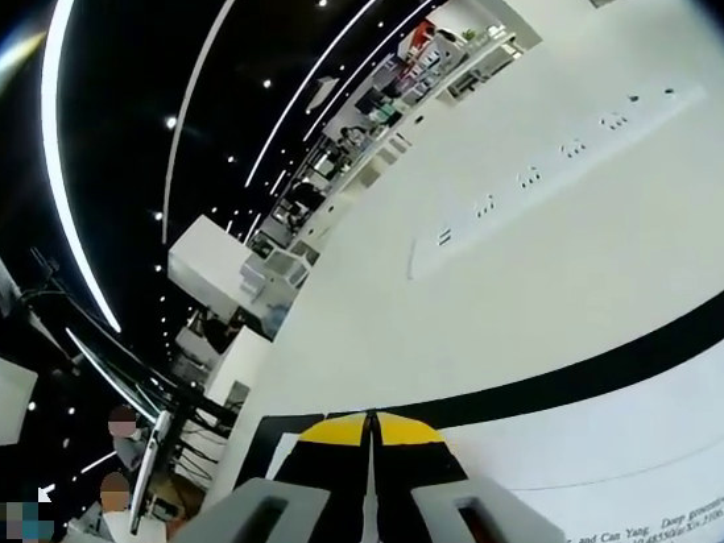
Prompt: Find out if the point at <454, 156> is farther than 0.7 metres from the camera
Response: no

